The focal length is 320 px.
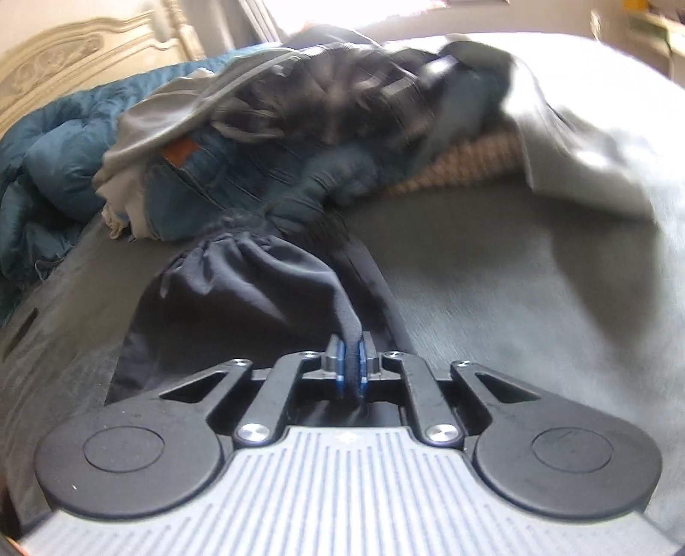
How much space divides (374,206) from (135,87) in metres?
1.05

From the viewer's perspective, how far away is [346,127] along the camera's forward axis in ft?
1.04

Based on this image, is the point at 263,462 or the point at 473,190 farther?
the point at 473,190

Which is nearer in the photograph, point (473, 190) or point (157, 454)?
point (157, 454)

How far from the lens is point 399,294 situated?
21.4cm

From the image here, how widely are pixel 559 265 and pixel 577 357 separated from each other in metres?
0.07

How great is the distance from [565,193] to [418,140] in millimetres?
144

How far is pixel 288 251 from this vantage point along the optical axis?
0.20m

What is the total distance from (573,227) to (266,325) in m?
0.23

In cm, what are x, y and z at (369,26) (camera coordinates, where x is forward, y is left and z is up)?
(156.7, -13.9, 145.5)

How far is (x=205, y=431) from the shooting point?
5.3cm

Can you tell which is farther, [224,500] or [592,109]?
[592,109]

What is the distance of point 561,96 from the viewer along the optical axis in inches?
14.55

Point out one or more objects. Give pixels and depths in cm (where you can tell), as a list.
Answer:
- carved headboard (64, 59)
- teal quilt (38, 170)
- grey bed cover (492, 278): 19.5 cm

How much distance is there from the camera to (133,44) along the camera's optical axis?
3.485ft

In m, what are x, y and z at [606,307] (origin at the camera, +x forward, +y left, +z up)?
(0.149, -0.161, -0.027)

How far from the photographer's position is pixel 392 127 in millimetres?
286

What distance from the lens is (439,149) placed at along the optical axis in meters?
0.28
